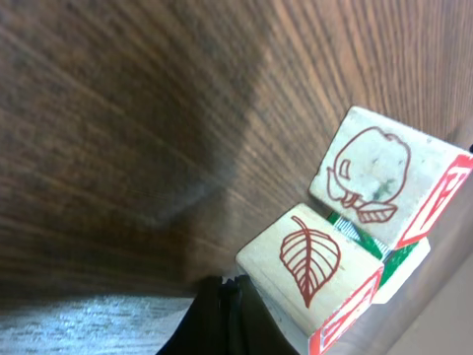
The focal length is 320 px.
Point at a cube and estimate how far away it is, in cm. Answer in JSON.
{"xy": [392, 174], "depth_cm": 8.2}
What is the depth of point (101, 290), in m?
0.068
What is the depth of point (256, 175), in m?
0.081
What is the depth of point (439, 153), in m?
0.075
